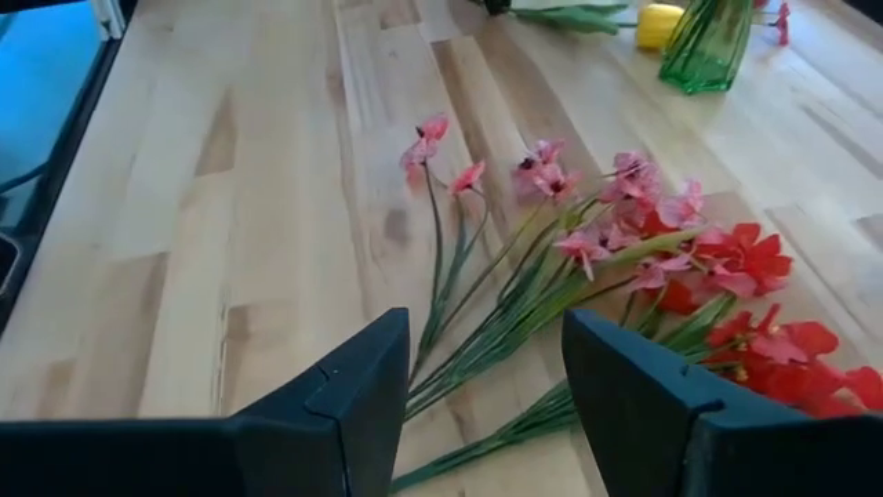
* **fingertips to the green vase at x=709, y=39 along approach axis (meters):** 0.30
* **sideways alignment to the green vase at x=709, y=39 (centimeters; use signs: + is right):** 19
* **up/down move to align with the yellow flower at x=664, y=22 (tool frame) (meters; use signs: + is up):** 0.11
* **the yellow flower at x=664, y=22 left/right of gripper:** right
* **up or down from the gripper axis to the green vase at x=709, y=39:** up
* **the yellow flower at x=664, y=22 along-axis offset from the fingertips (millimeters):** 343
